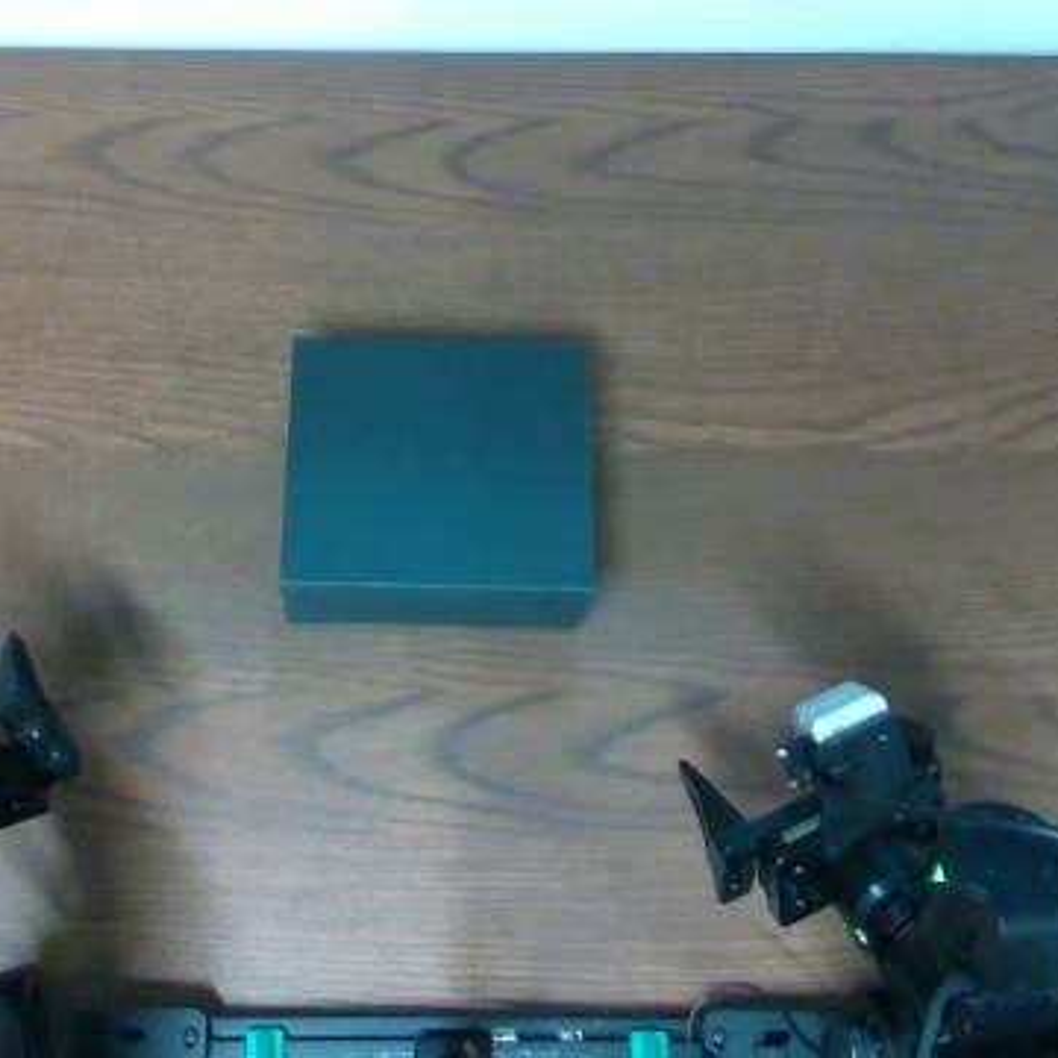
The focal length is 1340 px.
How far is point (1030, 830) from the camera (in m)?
0.612
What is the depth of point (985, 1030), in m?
0.618
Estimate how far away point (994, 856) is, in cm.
60.1
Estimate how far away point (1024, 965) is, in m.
0.589
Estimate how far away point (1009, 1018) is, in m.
0.614
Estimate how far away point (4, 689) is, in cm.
71.4
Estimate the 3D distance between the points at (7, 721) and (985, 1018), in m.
0.501
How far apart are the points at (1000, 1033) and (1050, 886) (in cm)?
8.4
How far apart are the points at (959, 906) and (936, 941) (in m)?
0.033
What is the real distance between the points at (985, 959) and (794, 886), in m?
0.133
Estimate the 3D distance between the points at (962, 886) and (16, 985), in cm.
46.7
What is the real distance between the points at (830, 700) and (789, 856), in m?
0.130
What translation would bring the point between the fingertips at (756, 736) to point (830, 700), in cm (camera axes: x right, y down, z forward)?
4.3, -2.1, -0.3
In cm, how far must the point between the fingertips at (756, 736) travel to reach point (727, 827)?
9.8
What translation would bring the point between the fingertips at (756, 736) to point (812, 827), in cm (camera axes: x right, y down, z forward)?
0.6, 3.3, -9.4
